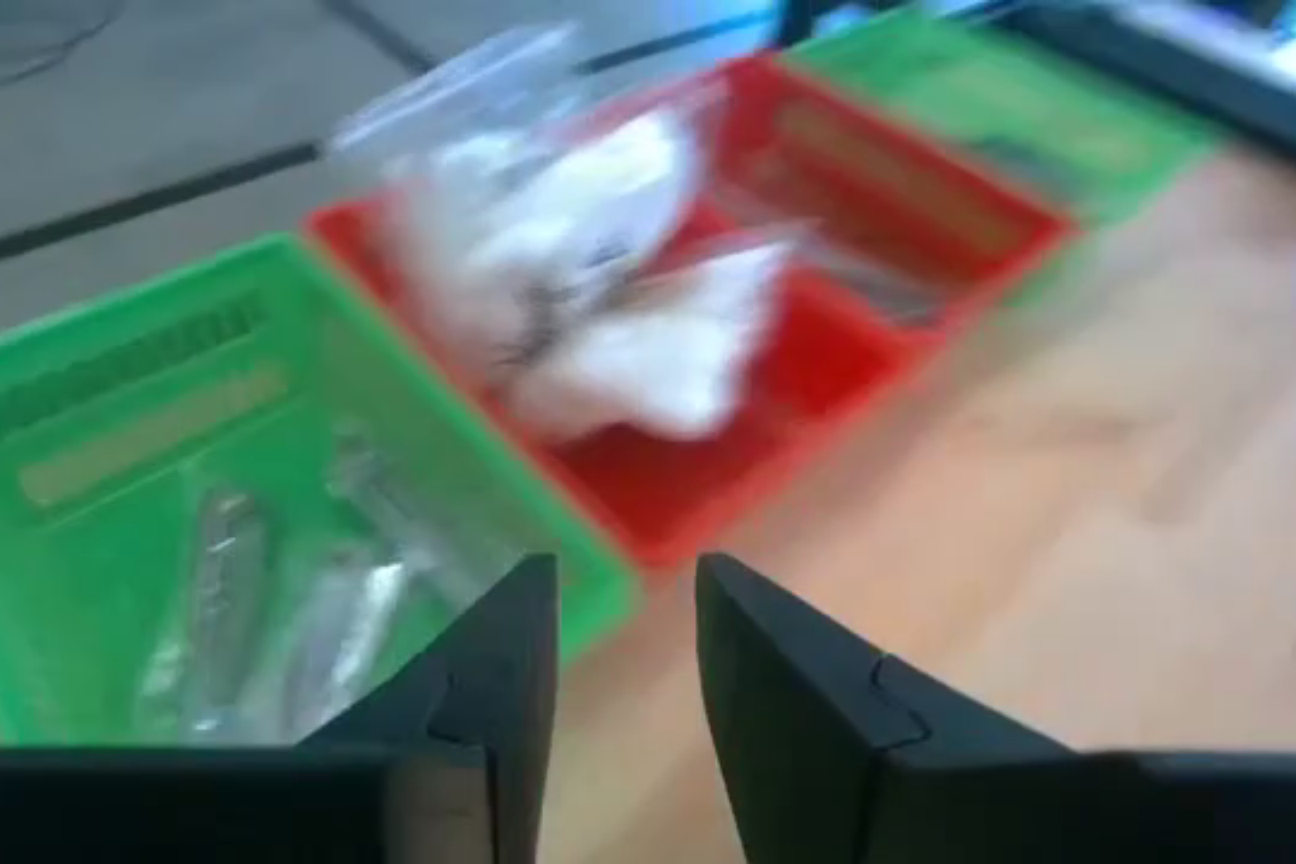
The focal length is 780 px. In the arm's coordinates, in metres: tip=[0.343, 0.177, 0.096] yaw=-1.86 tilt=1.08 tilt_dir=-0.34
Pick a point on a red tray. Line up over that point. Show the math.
Red tray: pixel (661, 490)
Where the gripper would land: (570, 809)
Offset right in the image ~ 0.028 m
Offset up in the image ~ 0.095 m
Image right, in the arm's axes = (cos(yaw), sin(yaw)) = (cos(-1.86), sin(-1.86)) = (-0.285, -0.958)
Image up, in the arm's axes = (-sin(yaw), cos(yaw)) = (0.958, -0.285)
Move = offset right * image right + offset up * image up = 0.028 * (-0.285, -0.958) + 0.095 * (0.958, -0.285) = (0.083, -0.054) m
New position = tip + move = (0.343, 0.177) + (0.083, -0.054) = (0.426, 0.123) m
Distance to move = sqrt(0.083**2 + (-0.054)**2) = 0.099 m
Lined up before the move (within 0.02 m)? 0.099 >= 0.02, so no
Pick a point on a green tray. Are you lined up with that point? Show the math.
Green tray: pixel (51, 442)
Where the gripper would land: (570, 809)
Offset right in the image ~ -0.144 m
Offset up in the image ~ 0.080 m
Image right, in the arm's axes = (cos(yaw), sin(yaw)) = (cos(-1.86), sin(-1.86)) = (-0.285, -0.958)
Image up, in the arm's axes = (-sin(yaw), cos(yaw)) = (0.958, -0.285)
Move = offset right * image right + offset up * image up = -0.144 * (-0.285, -0.958) + 0.080 * (0.958, -0.285) = (0.118, 0.115) m
New position = tip + move = (0.343, 0.177) + (0.118, 0.115) = (0.461, 0.292) m
Distance to move = sqrt(0.118**2 + 0.115**2) = 0.165 m
Lined up (within 0.02 m)? 0.165 >= 0.02, so no
